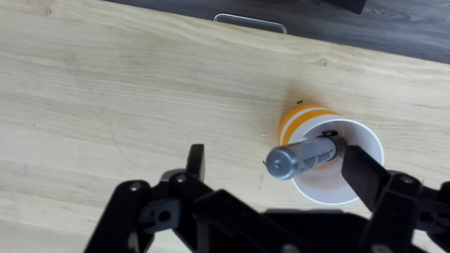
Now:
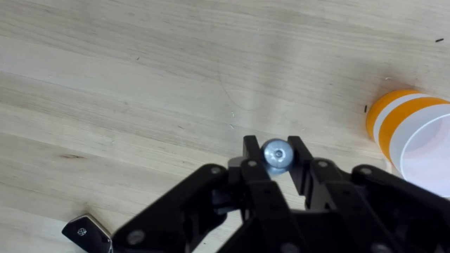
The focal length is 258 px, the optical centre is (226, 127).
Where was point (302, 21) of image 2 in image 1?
[181, 88]
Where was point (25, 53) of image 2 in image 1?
out of view
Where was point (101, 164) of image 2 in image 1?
[5, 227]
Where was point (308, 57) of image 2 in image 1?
[191, 118]
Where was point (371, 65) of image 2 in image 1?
[248, 123]
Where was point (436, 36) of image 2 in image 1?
[296, 98]
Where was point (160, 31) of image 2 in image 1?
[53, 99]
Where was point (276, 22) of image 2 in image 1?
[158, 89]
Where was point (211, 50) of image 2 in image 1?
[103, 115]
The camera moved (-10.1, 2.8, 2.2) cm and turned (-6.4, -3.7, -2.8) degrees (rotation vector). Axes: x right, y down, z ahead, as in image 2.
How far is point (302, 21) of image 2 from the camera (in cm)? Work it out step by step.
Same point in image 1: (181, 88)
Lens distortion: small
With the camera's turn undone = (181, 88) rotated by (6.4, 3.7, 2.8) degrees = (200, 57)
Disparity in x = 200 - 302 = -102 px
Pixels from centre = 200 - 226 = -26 px
Depth = (focal length · move right - pixels from centre · move ahead) / disparity = (258 · (-10.1) - (-26) · 2.2) / (-102) = (-2605.8 - (-57.2)) / (-102) = -2548.6 / (-102) = 25.0 cm
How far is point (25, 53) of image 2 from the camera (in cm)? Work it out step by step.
Same point in image 1: out of view, so can't triangulate
Depth ≈ 29.5 cm
